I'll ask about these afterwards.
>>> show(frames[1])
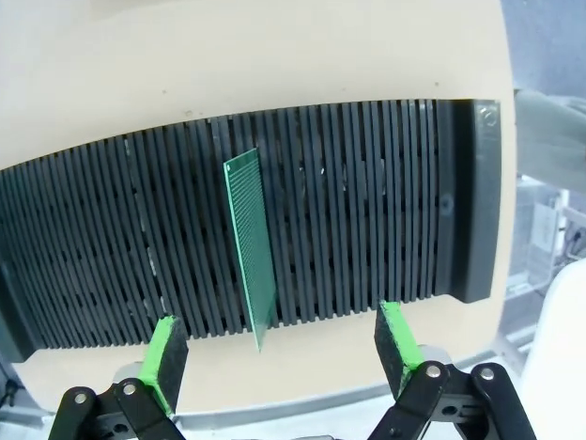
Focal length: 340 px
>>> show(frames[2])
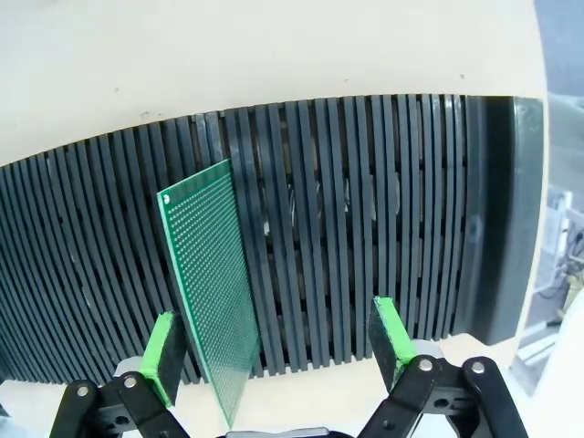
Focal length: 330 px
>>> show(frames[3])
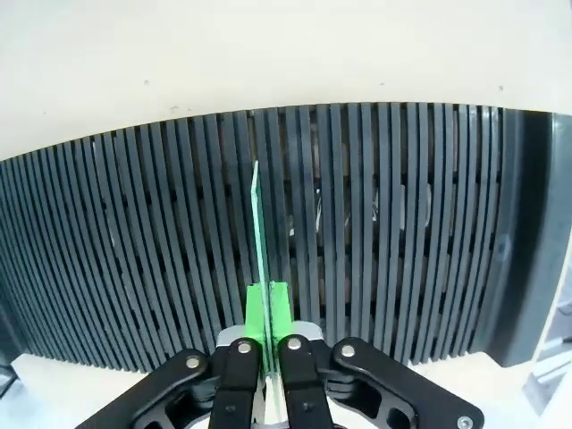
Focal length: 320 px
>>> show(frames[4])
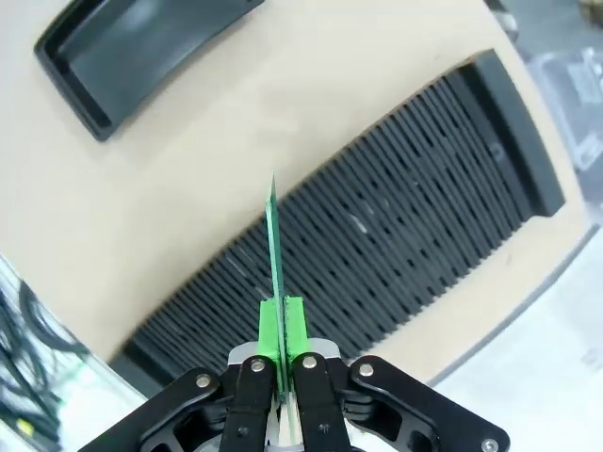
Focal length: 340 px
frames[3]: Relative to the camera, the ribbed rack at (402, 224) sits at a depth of 17.8 centimetres.
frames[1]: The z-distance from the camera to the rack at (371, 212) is 26.4 centimetres.
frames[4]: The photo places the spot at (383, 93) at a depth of 28.6 centimetres.
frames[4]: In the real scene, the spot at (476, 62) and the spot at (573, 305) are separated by 140.8 centimetres, point to point.
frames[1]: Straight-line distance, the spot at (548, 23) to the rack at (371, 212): 154.9 centimetres.
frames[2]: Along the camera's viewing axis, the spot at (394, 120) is 17.8 centimetres out.
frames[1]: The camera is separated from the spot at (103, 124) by 23.8 centimetres.
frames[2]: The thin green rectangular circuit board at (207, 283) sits 13.6 centimetres from the camera.
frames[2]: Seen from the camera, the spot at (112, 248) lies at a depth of 18.1 centimetres.
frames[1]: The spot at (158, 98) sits 23.9 centimetres from the camera.
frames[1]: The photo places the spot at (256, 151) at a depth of 24.0 centimetres.
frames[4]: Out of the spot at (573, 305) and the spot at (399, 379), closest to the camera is the spot at (399, 379).
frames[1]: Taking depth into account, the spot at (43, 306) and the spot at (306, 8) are 34.4 centimetres apart.
